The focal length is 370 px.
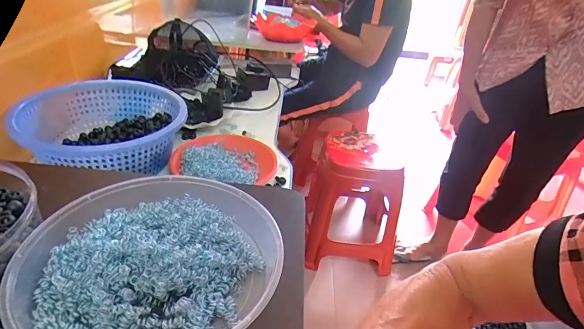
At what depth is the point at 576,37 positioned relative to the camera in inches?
33.05

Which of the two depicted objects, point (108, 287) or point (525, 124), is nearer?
point (108, 287)

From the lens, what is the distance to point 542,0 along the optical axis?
803 mm

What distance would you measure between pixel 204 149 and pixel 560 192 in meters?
1.45

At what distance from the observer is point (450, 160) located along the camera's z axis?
1.15 metres

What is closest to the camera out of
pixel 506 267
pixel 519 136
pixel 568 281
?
pixel 568 281

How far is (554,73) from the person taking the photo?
2.937ft

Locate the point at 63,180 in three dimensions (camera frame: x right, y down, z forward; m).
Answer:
(-0.299, 0.021, 0.473)

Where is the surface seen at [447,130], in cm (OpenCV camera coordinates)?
(99.1, -21.3, 235.8)

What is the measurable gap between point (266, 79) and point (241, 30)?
1.615ft

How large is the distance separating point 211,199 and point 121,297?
15.3 cm

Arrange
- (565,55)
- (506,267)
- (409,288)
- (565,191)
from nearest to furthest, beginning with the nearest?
(506,267) → (409,288) → (565,55) → (565,191)

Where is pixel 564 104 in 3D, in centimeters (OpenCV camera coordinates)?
(68.5, -15.0, 93.6)

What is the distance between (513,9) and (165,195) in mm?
884

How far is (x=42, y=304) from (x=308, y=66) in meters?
1.72

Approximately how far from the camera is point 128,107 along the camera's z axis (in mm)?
783

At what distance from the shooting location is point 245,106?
940 mm

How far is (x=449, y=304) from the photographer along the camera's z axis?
0.33 meters

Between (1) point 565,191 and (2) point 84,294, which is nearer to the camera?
(2) point 84,294

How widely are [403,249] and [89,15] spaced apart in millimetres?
1316

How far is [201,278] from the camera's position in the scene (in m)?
0.34

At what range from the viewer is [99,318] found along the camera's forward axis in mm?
302
